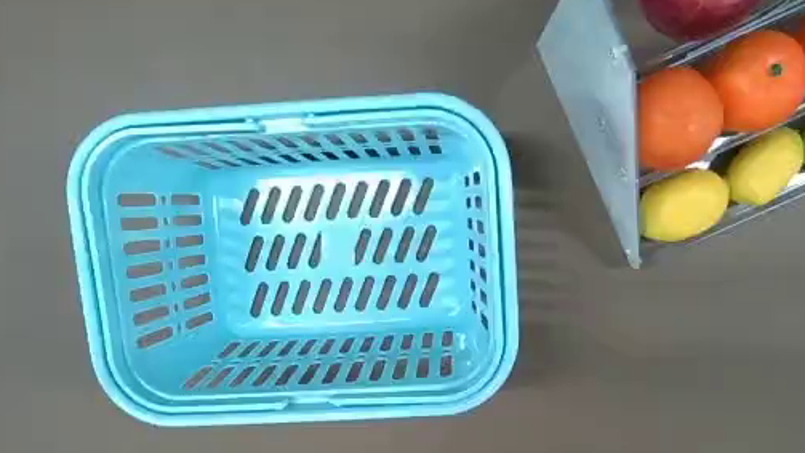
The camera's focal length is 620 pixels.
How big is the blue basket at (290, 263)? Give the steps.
True size ≈ 31.9 cm
Edges: (79, 276), (512, 249)
Apparent size = √((512 − 79)² + (276 − 249)²) = 434 px
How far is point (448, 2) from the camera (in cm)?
58.8
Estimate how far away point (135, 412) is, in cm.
47.1
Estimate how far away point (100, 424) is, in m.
0.660
